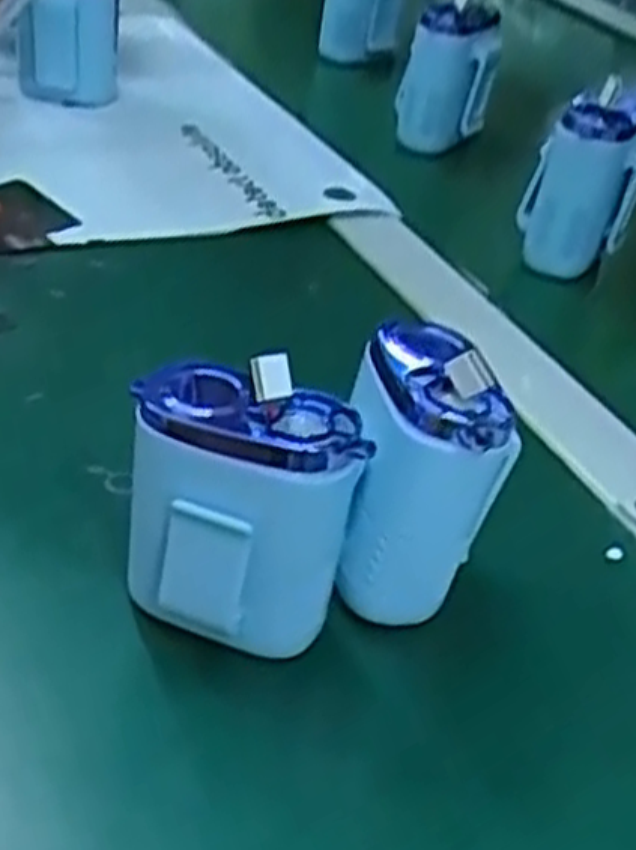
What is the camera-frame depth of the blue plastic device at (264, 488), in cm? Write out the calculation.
Opposite edges: (264, 356), (266, 659)
Physical size across the view ≈ 9.5 cm
Size in the image = √((266 - 264)² + (659 - 356)²) = 303 px
Focal length ≈ 1090 px
Distance from the camera = focal length × physical size / size in the image = 1090 × 9.5 / 303 = 34.2 cm
